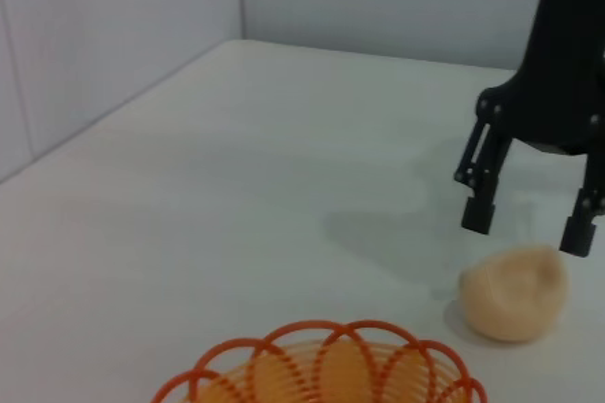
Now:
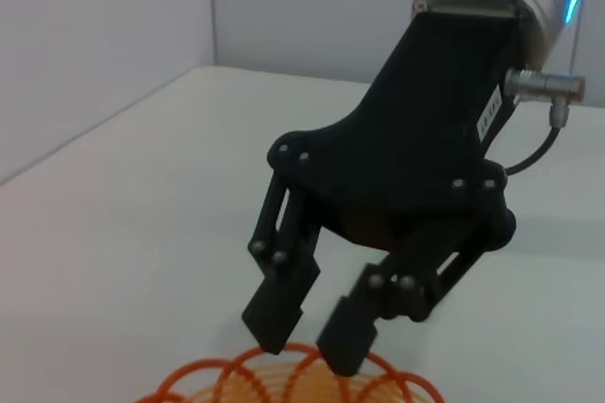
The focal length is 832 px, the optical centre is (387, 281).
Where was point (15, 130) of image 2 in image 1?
[53, 104]
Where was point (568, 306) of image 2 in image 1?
[591, 278]
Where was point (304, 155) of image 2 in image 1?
moved
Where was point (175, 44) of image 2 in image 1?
[206, 18]
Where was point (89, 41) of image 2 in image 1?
[123, 16]
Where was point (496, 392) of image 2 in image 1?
[518, 361]
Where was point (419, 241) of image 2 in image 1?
moved
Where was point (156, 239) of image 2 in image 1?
[190, 210]
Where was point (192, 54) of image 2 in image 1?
[222, 27]
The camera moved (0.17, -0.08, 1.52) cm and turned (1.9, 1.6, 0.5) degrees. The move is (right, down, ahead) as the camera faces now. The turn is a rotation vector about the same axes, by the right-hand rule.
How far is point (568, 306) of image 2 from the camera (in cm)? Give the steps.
Same point in image 1: (591, 278)
Lens distortion: small
Without the rotation = (591, 278) rotated by (-1.9, -1.6, -0.5) degrees = (567, 304)
Parallax in y = 304 - 306 = -2 px, too small to triangulate
Depth: about 52.8 cm
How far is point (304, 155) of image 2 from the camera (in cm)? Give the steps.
Same point in image 1: it moved, so can't triangulate
Depth: about 29.1 cm
